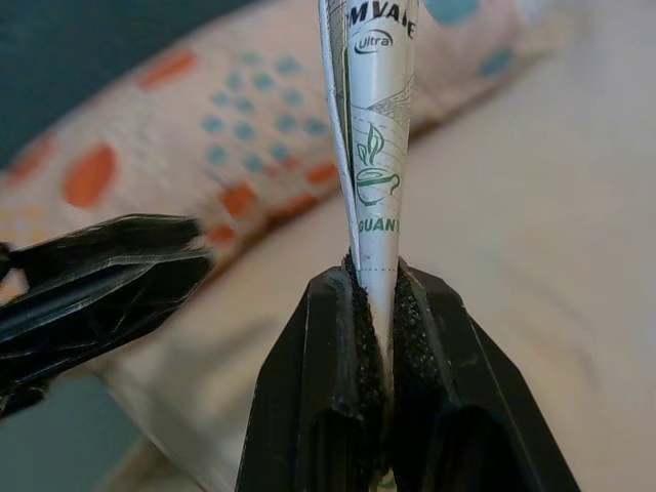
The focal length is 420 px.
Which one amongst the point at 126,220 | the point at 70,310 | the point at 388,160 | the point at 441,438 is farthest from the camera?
the point at 126,220

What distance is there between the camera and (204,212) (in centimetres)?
33.1

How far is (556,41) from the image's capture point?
1.228 ft

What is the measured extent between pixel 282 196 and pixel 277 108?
0.229 feet

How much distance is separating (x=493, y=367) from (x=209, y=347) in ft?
0.890

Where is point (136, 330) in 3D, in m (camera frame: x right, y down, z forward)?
(-0.059, 0.028, 0.130)

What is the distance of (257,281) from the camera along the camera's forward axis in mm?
335

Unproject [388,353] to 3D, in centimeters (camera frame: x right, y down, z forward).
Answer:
(1.1, 2.0, 7.3)

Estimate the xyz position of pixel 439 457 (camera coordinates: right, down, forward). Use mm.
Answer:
(17, 32, 62)

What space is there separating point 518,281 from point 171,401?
0.773 ft

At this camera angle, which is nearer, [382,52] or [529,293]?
[382,52]

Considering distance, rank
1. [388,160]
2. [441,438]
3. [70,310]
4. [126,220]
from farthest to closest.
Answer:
[126,220] → [70,310] → [388,160] → [441,438]

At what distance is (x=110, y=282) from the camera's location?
0.120 meters

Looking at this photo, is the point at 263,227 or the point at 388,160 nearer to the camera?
the point at 388,160

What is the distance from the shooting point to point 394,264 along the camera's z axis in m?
0.081

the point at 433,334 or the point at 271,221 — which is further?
the point at 271,221

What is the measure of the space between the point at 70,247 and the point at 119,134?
8.24 inches

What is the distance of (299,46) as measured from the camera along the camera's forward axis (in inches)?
13.15

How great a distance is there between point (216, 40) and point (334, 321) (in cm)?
37.3

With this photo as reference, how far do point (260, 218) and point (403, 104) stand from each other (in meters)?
0.275

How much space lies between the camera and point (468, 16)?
1.091 ft

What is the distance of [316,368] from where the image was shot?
6.2cm

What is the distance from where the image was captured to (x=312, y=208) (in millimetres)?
372
